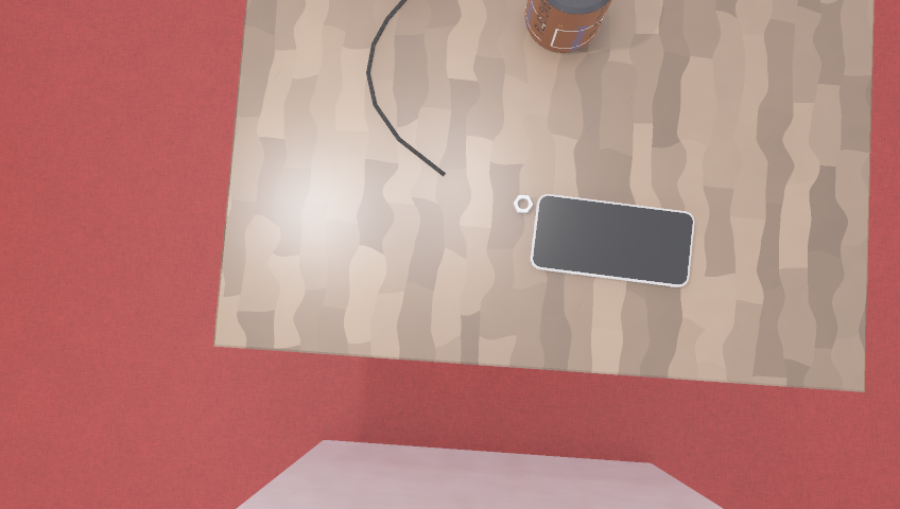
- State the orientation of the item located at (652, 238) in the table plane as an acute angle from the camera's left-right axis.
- 7 deg
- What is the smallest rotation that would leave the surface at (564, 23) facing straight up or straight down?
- 90 deg
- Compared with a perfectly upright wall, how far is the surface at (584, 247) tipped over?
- 90 deg
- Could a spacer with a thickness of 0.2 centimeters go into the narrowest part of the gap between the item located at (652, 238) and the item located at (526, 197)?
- yes
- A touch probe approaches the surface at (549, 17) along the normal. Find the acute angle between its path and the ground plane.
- 0 deg
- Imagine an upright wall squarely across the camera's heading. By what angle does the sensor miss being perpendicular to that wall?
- 6 deg
